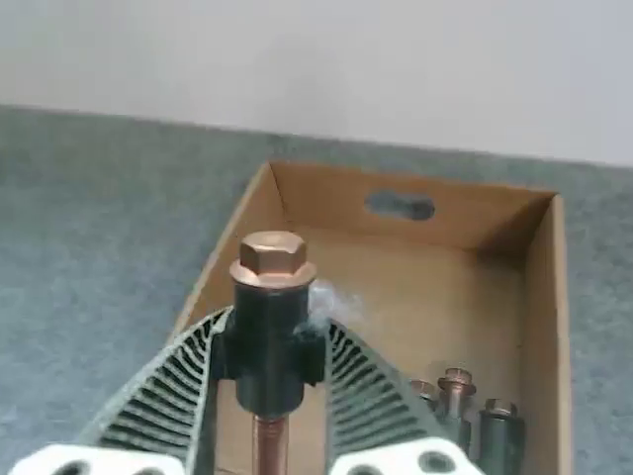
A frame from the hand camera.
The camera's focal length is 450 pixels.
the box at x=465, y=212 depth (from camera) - 12 inches
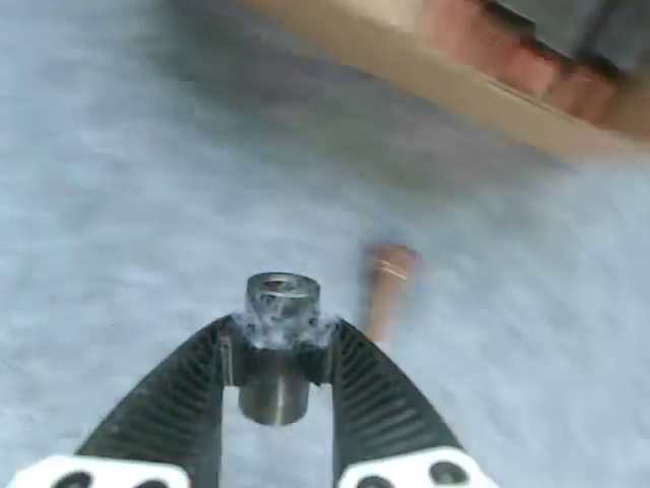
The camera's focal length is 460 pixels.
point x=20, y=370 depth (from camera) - 8 inches
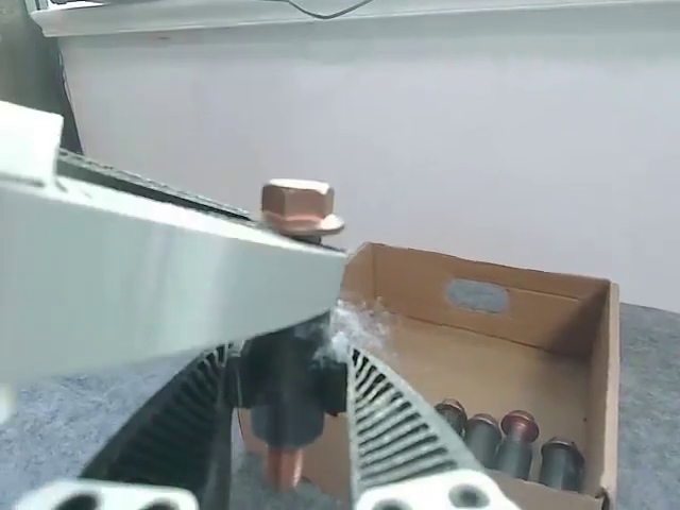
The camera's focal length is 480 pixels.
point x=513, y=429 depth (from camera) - 11 inches
